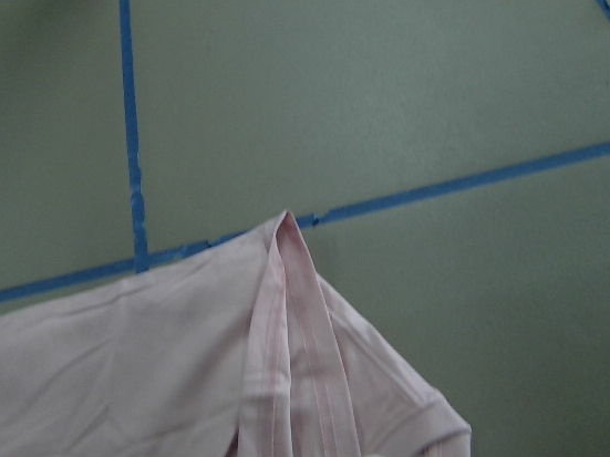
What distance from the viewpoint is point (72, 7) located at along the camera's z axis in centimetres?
49.2

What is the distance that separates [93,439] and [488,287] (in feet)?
0.859

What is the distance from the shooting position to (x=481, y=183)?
358 mm

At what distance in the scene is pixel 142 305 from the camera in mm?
346

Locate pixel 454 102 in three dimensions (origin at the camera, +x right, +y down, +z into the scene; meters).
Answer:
(0.114, -0.097, 0.392)

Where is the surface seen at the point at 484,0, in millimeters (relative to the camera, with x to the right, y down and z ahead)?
(153, -194, 436)

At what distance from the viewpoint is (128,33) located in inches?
18.35

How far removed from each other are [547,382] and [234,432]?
185 millimetres

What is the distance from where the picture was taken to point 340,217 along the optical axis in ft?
1.175

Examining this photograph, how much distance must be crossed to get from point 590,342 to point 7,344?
0.373m

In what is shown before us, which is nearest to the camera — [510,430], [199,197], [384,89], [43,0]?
[510,430]

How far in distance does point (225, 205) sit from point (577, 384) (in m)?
0.253

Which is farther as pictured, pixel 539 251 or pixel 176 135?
pixel 176 135

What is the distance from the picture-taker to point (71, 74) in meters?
0.452

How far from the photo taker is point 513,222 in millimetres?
343

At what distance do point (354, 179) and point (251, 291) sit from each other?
0.110 m

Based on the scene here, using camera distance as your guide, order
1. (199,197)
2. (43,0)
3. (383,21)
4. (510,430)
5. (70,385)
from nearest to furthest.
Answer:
(510,430) → (70,385) → (199,197) → (383,21) → (43,0)

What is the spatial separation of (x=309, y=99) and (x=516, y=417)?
268 mm

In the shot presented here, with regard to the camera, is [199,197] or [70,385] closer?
[70,385]

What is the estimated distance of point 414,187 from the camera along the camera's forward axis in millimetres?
363

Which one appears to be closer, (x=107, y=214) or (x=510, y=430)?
(x=510, y=430)

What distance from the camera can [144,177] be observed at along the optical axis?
1.290 feet

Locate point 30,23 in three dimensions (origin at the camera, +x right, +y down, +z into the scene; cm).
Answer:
(-26.4, -19.7, 48.9)
